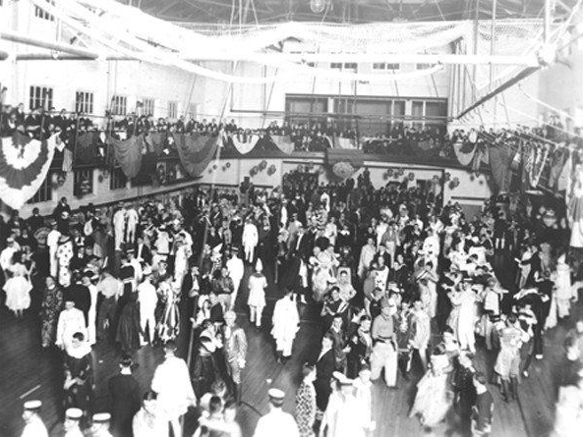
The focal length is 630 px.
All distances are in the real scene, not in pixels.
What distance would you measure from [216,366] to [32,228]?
9.52m

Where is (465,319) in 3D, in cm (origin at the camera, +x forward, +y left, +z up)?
(1064, -293, -170)

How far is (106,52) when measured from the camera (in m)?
7.54

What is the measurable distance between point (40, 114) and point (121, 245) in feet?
12.7

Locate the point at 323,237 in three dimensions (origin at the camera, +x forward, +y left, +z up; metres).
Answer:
(14.28, -0.73, -0.42)

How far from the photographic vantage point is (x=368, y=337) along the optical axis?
944cm

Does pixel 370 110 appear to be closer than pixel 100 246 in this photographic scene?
No

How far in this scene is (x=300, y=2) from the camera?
25.3 meters

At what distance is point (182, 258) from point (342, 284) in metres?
3.73

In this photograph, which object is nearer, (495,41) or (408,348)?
(408,348)

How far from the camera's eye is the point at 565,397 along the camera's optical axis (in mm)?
7033

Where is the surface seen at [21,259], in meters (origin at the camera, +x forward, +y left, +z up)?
(12.14, 5.18, -0.79)

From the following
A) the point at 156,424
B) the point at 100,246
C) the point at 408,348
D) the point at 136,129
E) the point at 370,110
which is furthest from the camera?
the point at 370,110

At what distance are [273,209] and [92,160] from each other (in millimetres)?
5436

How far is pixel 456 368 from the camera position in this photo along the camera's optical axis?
844 centimetres

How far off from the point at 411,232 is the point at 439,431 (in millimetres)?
7828

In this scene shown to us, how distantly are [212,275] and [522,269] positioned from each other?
673 cm

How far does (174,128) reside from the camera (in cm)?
2374

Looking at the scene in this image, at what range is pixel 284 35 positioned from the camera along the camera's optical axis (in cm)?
1194

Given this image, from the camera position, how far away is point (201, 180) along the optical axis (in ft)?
101

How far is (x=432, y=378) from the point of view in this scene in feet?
26.5

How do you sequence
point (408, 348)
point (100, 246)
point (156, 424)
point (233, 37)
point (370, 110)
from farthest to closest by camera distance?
1. point (370, 110)
2. point (100, 246)
3. point (233, 37)
4. point (408, 348)
5. point (156, 424)
